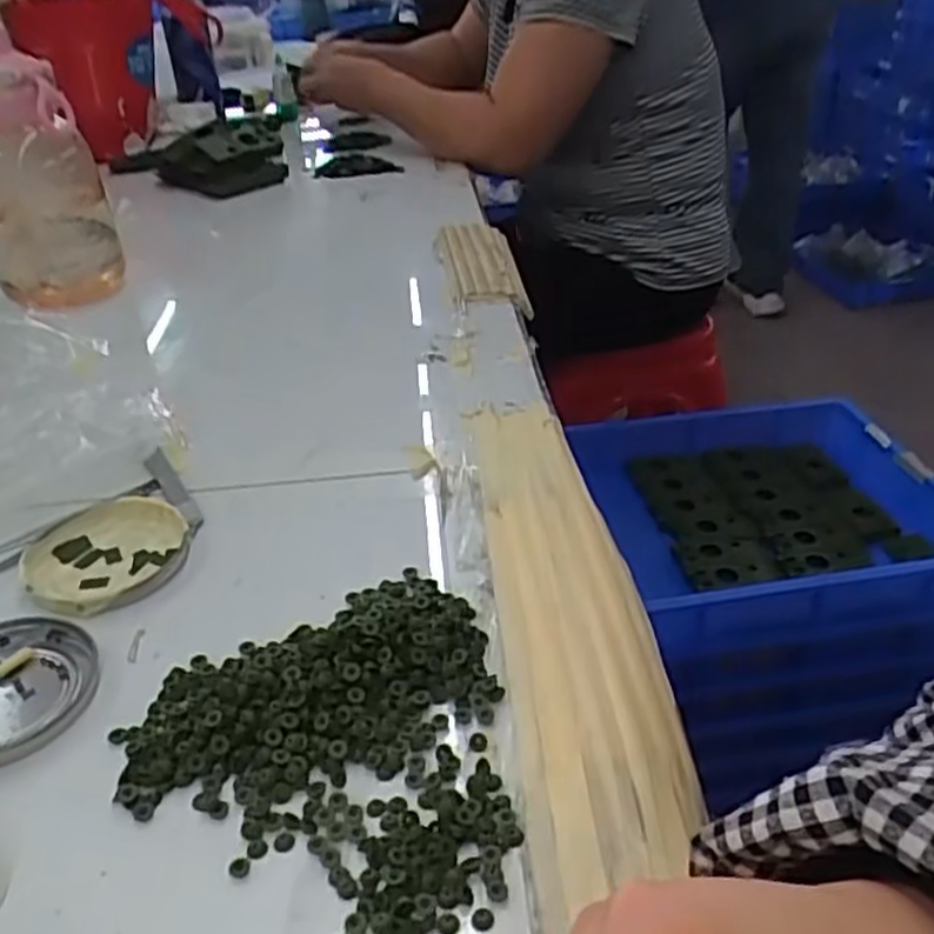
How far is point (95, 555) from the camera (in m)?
0.45
